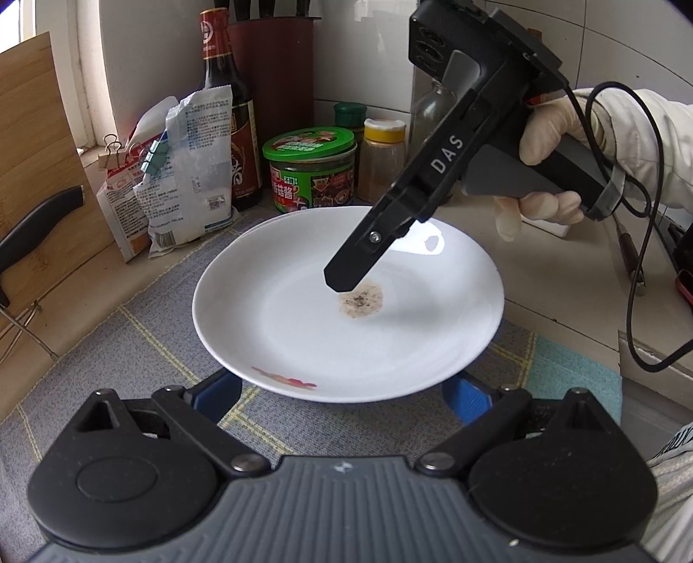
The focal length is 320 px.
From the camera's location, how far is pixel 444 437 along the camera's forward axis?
17.3 centimetres

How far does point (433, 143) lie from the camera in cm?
11.3

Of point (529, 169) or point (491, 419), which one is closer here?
point (491, 419)

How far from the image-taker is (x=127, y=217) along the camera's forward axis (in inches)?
10.89

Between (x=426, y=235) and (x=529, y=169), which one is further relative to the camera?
(x=426, y=235)

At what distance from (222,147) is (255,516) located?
0.316m

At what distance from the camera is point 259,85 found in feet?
1.012

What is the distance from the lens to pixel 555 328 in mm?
232

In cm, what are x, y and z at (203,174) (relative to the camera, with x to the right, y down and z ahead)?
(-13.8, -11.2, 28.6)

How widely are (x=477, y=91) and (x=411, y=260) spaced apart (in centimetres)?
10.8

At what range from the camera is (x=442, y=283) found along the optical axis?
0.174m

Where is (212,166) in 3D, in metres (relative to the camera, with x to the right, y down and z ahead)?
(-0.129, -0.120, 0.287)

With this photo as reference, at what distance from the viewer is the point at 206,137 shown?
0.271 m

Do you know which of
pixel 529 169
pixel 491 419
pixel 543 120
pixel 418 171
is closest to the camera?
pixel 491 419

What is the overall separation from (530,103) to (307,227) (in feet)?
0.552

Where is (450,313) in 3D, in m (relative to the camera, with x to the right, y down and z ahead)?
(0.055, 0.013, 0.159)

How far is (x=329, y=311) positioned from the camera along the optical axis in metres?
0.174

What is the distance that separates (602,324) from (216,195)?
0.402 meters

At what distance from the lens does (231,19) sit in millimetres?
288

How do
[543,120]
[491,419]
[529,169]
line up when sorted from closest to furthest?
[491,419], [543,120], [529,169]

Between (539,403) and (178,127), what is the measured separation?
0.332 metres

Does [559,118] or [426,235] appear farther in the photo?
[426,235]

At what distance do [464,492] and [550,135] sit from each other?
17.5cm
